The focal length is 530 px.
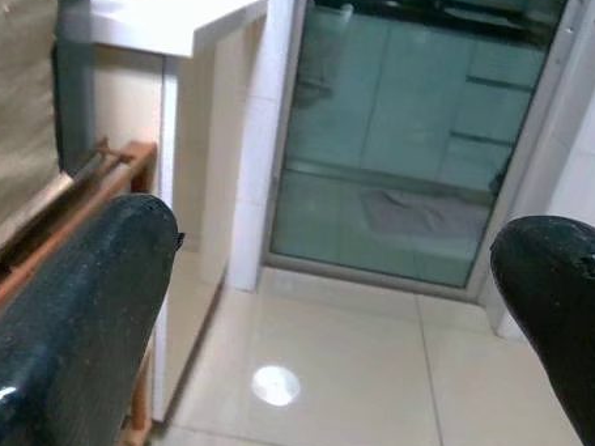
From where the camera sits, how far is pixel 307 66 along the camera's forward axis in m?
1.208

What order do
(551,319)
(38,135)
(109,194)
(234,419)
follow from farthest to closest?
(234,419)
(109,194)
(38,135)
(551,319)

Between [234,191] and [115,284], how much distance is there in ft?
3.541

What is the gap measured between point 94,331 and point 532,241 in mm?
71

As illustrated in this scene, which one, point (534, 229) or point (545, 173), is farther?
point (545, 173)

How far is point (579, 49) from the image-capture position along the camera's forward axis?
0.987 meters

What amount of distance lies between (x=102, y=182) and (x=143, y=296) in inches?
20.22

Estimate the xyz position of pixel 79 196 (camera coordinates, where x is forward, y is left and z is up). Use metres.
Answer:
(0.516, 0.215, 0.026)

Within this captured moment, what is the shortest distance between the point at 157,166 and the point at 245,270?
0.639m

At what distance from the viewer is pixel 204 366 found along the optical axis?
3.625 feet

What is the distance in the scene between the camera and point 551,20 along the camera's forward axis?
3.473 ft

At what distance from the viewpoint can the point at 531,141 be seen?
1.143m

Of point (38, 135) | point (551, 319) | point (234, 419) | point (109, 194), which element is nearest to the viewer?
point (551, 319)

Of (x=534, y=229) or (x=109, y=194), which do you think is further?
(x=109, y=194)

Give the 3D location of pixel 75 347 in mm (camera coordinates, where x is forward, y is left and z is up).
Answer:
(63, 26, -14)

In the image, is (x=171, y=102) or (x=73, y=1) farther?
(x=171, y=102)

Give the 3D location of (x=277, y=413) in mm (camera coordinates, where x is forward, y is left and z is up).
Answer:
(1039, 38, -365)

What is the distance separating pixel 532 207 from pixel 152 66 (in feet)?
2.856

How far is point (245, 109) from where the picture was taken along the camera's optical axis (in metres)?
1.067

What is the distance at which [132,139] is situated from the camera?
2.197ft

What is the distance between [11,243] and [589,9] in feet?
3.377

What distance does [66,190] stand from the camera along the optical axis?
1.571 feet

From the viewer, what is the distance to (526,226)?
0.095 meters
